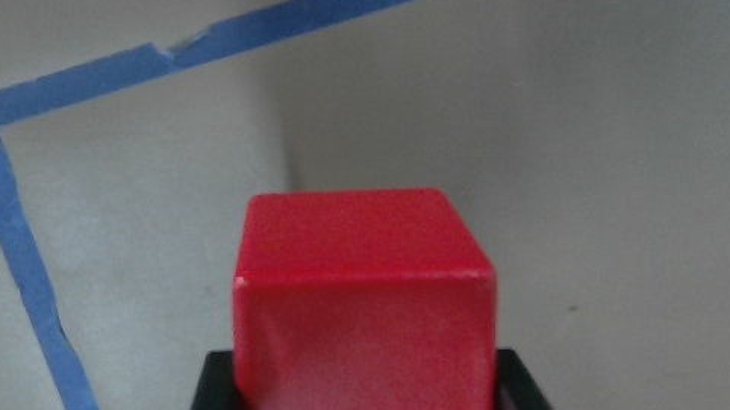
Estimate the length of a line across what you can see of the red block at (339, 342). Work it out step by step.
Real size: about 4.9 cm
Opposite edges: (236, 345), (493, 340)
Size in the image = sqrt((493 - 236)^2 + (345 - 340)^2) = 257 px
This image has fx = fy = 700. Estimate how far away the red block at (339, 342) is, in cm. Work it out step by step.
Depth = focal length * real size / size in the image = 700 * 4.9 / 257 = 13.3 cm
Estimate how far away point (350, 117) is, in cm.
20.1
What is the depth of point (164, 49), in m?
0.196
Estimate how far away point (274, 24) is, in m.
0.195
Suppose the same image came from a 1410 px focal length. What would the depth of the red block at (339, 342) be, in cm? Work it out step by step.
Depth = focal length * real size / size in the image = 1410 * 4.9 / 257 = 26.9 cm
